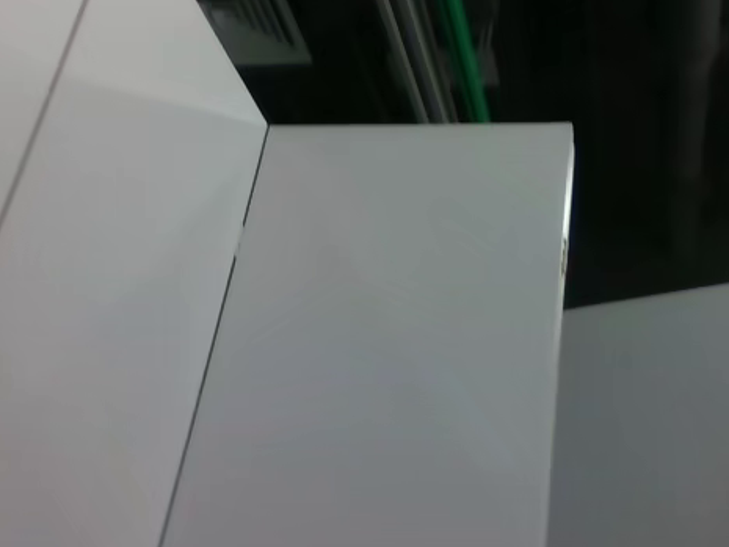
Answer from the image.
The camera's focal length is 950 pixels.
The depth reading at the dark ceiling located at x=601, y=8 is 12.0 feet.
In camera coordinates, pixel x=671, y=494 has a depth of 4.8 feet.
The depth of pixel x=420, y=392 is 3.4 feet.
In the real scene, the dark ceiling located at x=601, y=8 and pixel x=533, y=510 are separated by 10.0 feet, point to point.
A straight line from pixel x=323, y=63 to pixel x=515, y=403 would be 8.7 feet long.
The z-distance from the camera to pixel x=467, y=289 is 3.6 feet.
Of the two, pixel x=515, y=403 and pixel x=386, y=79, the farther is pixel x=386, y=79.
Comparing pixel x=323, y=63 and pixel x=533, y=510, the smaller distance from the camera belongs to pixel x=533, y=510.
